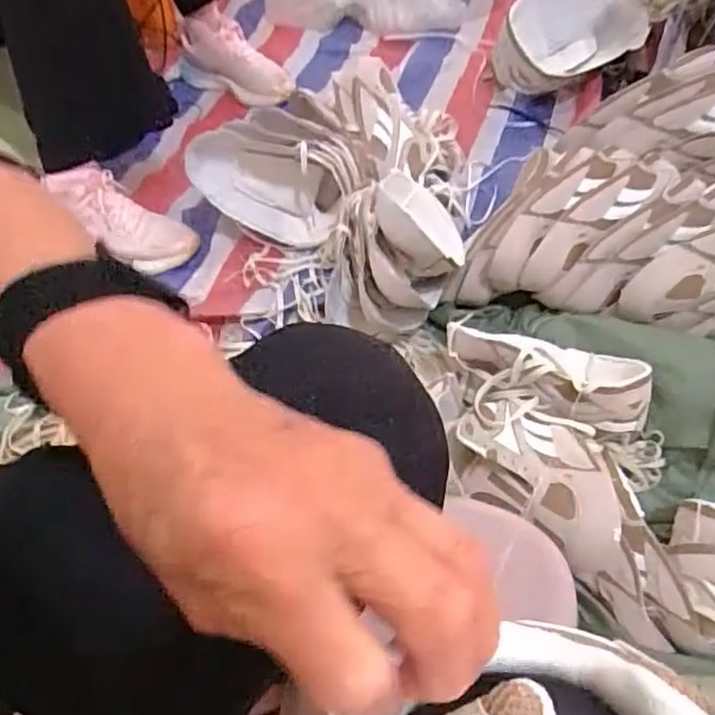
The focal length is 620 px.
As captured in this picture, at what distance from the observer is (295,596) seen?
13.2 cm

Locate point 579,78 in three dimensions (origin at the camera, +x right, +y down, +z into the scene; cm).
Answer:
(41.7, -50.4, 123.0)

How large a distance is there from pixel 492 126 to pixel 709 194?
0.53 metres

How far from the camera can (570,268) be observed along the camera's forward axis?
809 millimetres

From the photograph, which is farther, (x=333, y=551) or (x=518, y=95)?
(x=518, y=95)

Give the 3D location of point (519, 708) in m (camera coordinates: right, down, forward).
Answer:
(0.044, 0.096, 0.155)

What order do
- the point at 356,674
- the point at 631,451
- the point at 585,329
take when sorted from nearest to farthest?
the point at 356,674 < the point at 631,451 < the point at 585,329

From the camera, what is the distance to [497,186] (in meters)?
1.10

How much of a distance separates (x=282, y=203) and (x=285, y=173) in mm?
50

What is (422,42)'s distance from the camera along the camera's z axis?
1.40 meters

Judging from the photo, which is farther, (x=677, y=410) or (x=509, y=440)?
(x=677, y=410)

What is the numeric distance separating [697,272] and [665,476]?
0.25 m

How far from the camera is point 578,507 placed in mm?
546

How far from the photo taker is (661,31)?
1201 millimetres

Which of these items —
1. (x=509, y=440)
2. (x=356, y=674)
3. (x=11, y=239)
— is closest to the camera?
(x=356, y=674)

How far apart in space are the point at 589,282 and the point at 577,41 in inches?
25.67

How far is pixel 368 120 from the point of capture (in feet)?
3.25

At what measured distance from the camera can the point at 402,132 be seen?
3.156 ft

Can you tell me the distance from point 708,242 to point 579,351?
189 millimetres

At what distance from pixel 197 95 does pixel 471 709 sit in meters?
1.52

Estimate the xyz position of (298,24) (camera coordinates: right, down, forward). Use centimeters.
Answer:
(-13.0, -74.4, 156.8)

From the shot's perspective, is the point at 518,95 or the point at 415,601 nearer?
the point at 415,601

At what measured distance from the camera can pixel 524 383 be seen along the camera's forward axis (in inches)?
26.16
